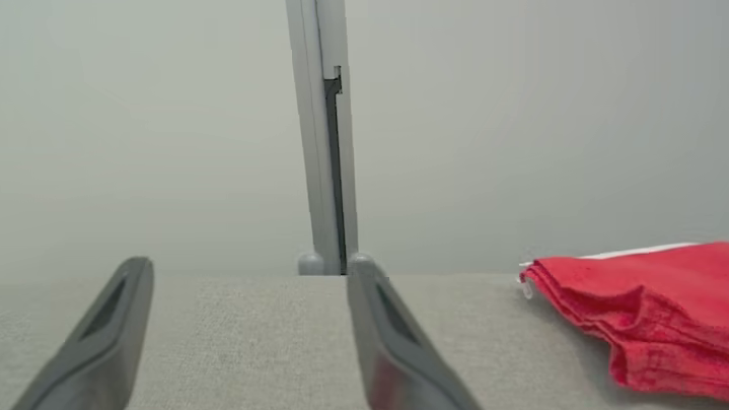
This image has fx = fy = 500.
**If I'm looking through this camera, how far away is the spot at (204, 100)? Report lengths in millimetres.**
663 millimetres

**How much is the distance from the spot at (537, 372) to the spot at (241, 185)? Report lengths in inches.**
19.9 inches

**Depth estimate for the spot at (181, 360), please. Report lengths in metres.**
0.310 metres

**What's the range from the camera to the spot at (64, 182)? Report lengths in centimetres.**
71.7 centimetres

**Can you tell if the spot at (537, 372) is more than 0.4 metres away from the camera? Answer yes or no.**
No

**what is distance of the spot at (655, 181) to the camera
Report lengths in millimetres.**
680 millimetres

